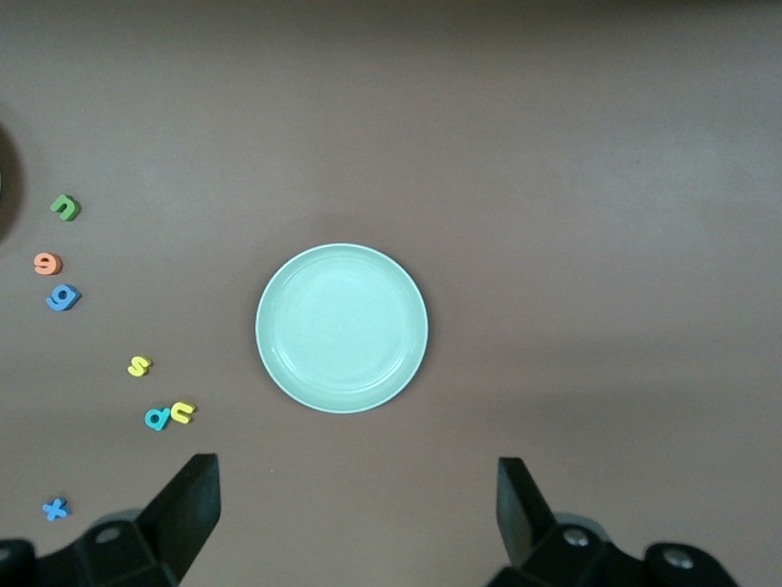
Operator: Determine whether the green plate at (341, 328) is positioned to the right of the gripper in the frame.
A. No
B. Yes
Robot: A
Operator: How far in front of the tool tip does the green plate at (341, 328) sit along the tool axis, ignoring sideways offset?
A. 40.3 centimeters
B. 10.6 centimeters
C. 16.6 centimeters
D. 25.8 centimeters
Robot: A
